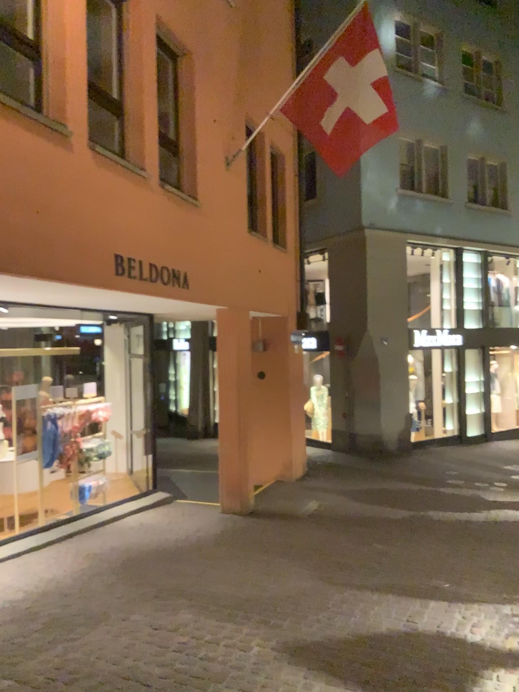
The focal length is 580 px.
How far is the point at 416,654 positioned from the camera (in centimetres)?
350

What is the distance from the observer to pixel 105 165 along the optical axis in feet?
15.2

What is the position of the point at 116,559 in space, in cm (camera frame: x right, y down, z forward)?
(-122, 190, 498)

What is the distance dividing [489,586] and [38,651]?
10.9ft

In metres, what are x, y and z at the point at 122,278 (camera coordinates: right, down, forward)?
(-1.10, -0.48, 4.66)

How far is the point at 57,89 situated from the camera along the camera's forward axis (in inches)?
163

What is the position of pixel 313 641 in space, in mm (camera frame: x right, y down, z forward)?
(347, 1898, 3643)

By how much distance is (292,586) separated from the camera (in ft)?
14.7

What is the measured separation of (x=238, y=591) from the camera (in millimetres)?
4336

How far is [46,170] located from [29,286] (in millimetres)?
799

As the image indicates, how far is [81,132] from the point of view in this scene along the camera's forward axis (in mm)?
4320

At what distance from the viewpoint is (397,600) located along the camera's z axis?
4281mm

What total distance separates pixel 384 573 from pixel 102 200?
3.78m

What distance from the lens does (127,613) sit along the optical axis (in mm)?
3912

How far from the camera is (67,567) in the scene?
188 inches
